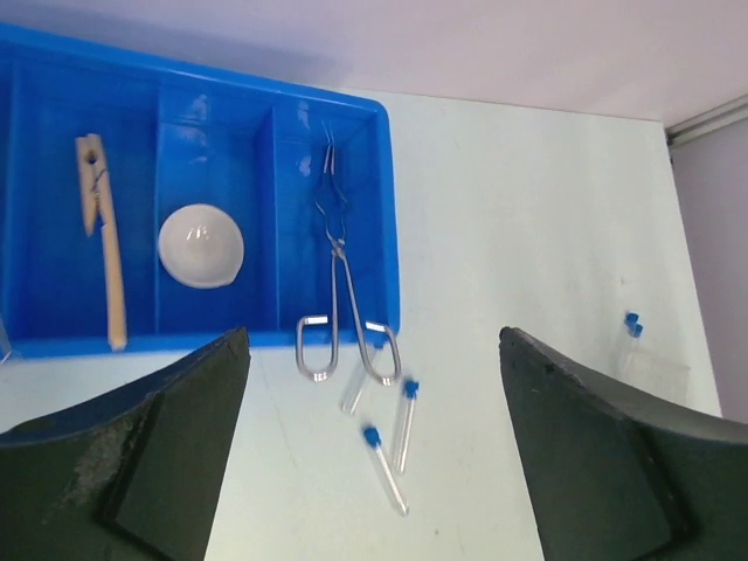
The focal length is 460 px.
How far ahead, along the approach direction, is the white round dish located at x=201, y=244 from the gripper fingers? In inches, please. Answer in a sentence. Depth-wise, along the approach, the white round dish located at x=201, y=244 lies in front of the fingers by 6.7 in.
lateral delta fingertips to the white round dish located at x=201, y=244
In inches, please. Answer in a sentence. Measured sideways from the fingers, the position of the white round dish located at x=201, y=244 is 5.3 in to the left.
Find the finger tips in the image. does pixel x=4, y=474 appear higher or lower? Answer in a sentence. Pixel x=4, y=474 is lower in the image.
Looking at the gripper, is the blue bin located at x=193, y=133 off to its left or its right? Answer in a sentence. To reach the blue bin located at x=193, y=133, the hand has to go left.
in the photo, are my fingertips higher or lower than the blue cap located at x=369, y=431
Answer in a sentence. In the photo, the fingertips appear higher than the blue cap located at x=369, y=431.
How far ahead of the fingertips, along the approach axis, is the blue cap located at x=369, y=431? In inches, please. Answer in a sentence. The approach-axis offset between the TCP and the blue cap located at x=369, y=431 is 3.2 in.
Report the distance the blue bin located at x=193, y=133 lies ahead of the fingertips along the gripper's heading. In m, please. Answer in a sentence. The fingertips would come level with the blue bin located at x=193, y=133 after a forward move of 0.252 m.
